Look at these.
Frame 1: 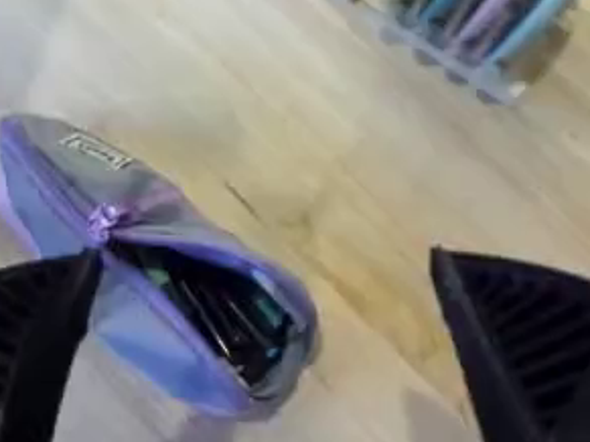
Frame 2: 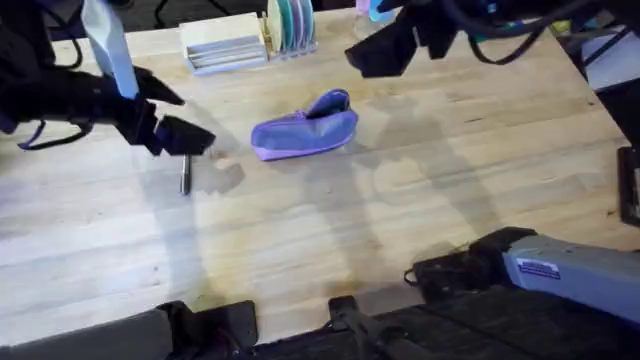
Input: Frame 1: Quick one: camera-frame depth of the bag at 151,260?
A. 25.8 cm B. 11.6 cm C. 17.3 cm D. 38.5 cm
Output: D
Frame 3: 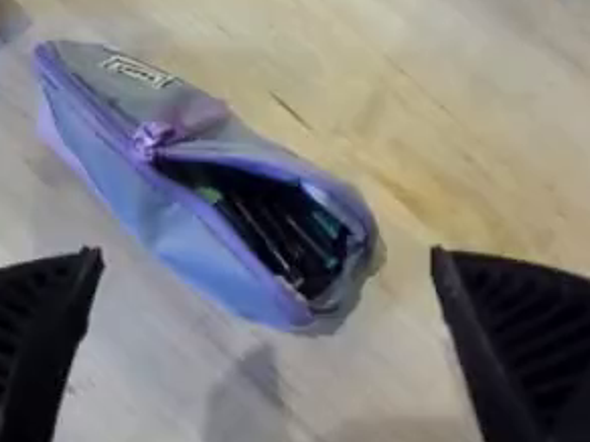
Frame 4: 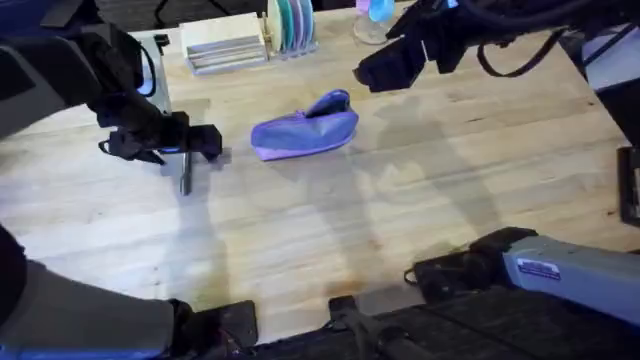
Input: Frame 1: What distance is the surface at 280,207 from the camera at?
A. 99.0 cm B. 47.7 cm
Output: B
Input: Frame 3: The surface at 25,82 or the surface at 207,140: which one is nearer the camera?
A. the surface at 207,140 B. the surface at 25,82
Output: A
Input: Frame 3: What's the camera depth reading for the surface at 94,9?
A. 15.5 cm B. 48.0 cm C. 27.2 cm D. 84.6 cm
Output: B
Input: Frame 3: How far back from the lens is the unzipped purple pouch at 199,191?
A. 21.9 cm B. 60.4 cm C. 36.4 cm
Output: C
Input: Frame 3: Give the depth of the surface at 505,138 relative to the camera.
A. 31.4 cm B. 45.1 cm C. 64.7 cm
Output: B
